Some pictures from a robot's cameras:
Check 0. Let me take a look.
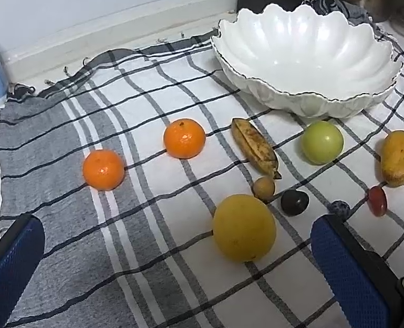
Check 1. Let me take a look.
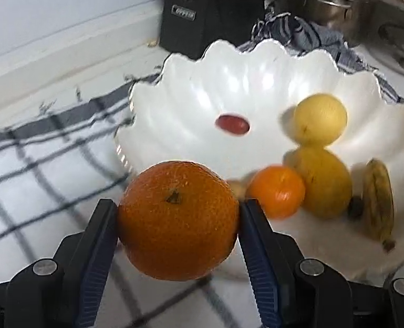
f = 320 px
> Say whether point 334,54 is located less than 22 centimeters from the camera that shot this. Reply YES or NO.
NO.
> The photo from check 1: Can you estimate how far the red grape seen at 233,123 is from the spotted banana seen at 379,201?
16.4 centimeters.
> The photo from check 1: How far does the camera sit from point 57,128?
33.1 centimeters.
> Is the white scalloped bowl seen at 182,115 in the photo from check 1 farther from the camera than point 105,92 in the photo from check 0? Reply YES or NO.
NO.
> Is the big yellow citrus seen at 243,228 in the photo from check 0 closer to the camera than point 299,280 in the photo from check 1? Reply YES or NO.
NO.
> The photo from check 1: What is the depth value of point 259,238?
9.6 centimeters.
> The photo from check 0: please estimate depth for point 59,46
52.1 centimeters.
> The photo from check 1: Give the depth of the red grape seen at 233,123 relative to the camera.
32.7 centimeters.
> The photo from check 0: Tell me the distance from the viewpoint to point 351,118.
41.3 centimeters.
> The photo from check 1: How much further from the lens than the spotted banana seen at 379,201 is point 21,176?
4.7 centimeters.
